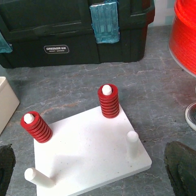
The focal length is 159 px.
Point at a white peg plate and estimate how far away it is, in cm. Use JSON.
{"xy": [92, 151], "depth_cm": 23.0}
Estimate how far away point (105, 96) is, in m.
0.225
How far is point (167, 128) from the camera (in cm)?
24.1
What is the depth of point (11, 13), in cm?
30.7
